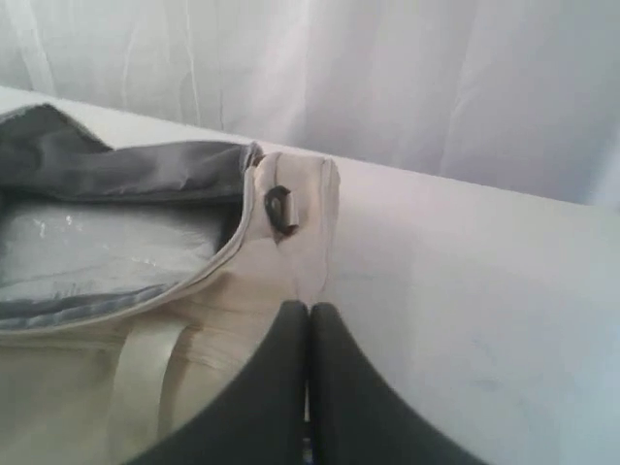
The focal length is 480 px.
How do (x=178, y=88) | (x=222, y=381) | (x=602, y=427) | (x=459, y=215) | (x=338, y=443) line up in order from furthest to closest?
1. (x=178, y=88)
2. (x=459, y=215)
3. (x=602, y=427)
4. (x=222, y=381)
5. (x=338, y=443)

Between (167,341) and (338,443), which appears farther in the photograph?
(167,341)

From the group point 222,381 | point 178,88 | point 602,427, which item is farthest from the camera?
point 178,88

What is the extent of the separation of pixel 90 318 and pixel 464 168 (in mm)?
644

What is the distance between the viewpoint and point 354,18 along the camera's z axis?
2.267 feet

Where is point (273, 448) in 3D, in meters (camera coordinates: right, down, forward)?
(-0.005, 0.027, 0.062)

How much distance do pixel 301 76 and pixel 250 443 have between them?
0.76 metres

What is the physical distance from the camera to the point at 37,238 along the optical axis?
478mm

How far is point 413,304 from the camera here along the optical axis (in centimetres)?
54.4

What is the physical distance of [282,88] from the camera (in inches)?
31.34

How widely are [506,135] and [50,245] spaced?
641mm

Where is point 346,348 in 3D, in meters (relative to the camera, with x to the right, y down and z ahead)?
(0.007, 0.022, 0.094)

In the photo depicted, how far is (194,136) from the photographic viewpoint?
2.653 ft

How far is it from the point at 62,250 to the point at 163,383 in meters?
0.22

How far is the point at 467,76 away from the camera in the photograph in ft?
2.29

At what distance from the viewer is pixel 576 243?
0.64m

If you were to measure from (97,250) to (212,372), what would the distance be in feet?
0.72

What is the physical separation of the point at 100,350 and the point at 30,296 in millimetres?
106

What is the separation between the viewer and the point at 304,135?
83.9 cm

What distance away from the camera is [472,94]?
0.71 meters

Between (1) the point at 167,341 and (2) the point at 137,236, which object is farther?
(2) the point at 137,236

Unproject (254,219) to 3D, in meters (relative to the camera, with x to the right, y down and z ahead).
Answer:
(-0.044, -0.010, 0.376)
